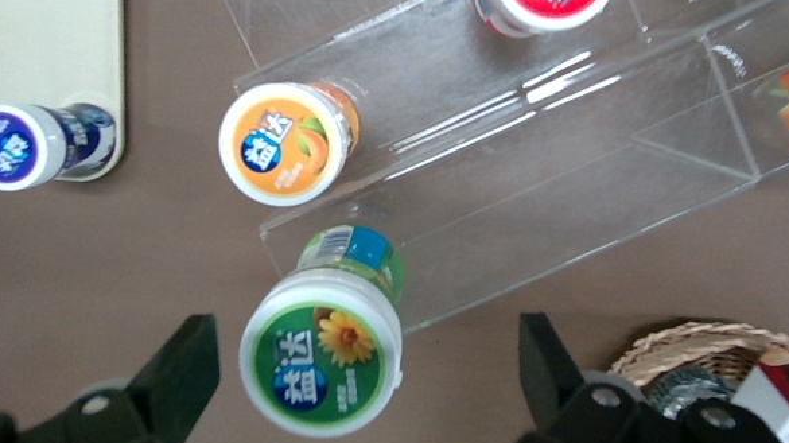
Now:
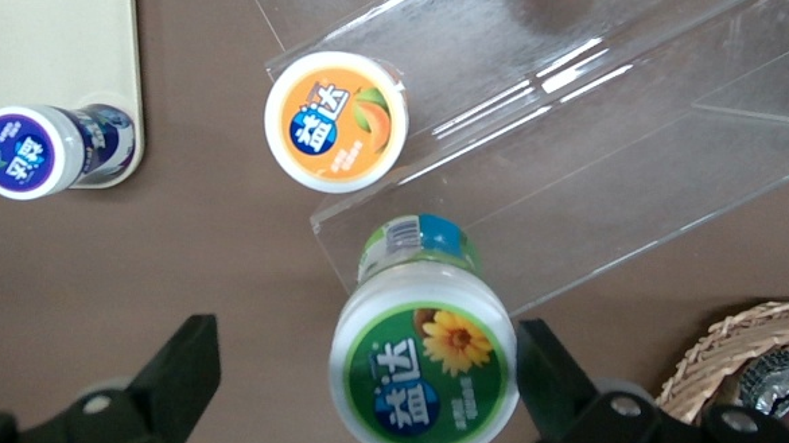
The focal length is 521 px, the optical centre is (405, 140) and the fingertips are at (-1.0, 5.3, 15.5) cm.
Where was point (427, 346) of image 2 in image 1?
[321, 339]
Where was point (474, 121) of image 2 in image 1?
[414, 146]
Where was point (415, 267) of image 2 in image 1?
[322, 273]
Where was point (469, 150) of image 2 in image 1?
[404, 172]
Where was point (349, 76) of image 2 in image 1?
[294, 106]
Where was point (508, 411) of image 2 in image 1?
[383, 401]
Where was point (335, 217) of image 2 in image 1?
[281, 226]
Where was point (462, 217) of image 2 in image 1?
[397, 231]
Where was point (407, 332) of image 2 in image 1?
[306, 325]
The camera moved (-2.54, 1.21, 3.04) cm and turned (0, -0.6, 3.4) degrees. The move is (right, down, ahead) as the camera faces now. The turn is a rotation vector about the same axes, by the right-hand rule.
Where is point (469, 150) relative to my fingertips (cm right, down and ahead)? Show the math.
In image 1: (404, 172)
Lens distortion: small
Corrected for the turn = (404, 172) rotated by (0, 0.6, -3.4) degrees = (411, 172)
Parallax in x = 411 - 469 = -58 px
Pixels from centre = 411 - 405 = 6 px
Depth = (focal length * move right - pixels from centre * move ahead) / parallax = (521 * (-2.54) - 6 * 3.04) / (-58) = (-1323.34 - 18.24) / (-58) = -1341.58 / (-58) = 23.1 cm
Right of the camera = (x - centre x) * depth / focal length = (469 - 405) * 23.1 / 521 = 2.8 cm
Down from the camera = (y - centre y) * depth / focal length = (150 - 140) * 23.1 / 521 = 0.4 cm
Offset = (right, down, depth) - fingertips = (2.8, 0.4, 23.1) - (-1.0, 5.3, 15.5) = (3.8, -4.9, 7.6) cm
Would closing now pinch that exact spot? no
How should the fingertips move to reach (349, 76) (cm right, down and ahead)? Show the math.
In image 1: (294, 106)
Lens distortion: small
Corrected for the turn = (294, 106) rotated by (0, 0.6, -3.4) degrees = (298, 113)
Parallax in x = 298 - 349 = -51 px
Pixels from centre = 298 - 405 = -107 px
Depth = (focal length * move right - pixels from centre * move ahead) / parallax = (521 * (-2.54) - (-107) * 3.04) / (-51) = (-1323.34 - (-325.28)) / (-51) = -998.06 / (-51) = 19.6 cm
Right of the camera = (x - centre x) * depth / focal length = (349 - 405) * 19.6 / 521 = -2.1 cm
Down from the camera = (y - centre y) * depth / focal length = (76 - 140) * 19.6 / 521 = -2.4 cm
Offset = (right, down, depth) - fingertips = (-2.1, -2.4, 19.6) - (-1.0, 5.3, 15.5) = (-1.1, -7.7, 4.1) cm
Would closing now pinch that exact spot? no
